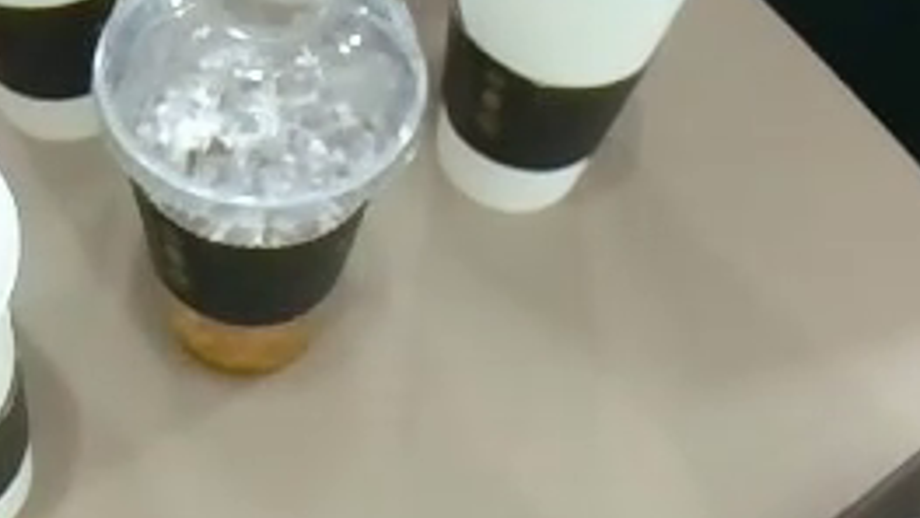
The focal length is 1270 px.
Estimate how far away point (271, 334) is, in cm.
42.3
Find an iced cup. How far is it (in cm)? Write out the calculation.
Location: (257, 54)
Edge pixels: (136, 185), (424, 87)
Span in pixels = √((424 - 136)² + (185 - 87)²) = 304 px
True span ≈ 8.1 cm
Distance from the camera = focal length · true span / span in pixels = 1270 · 8.1 / 304 = 33.8 cm
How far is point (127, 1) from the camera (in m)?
0.332
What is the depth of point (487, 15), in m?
0.405
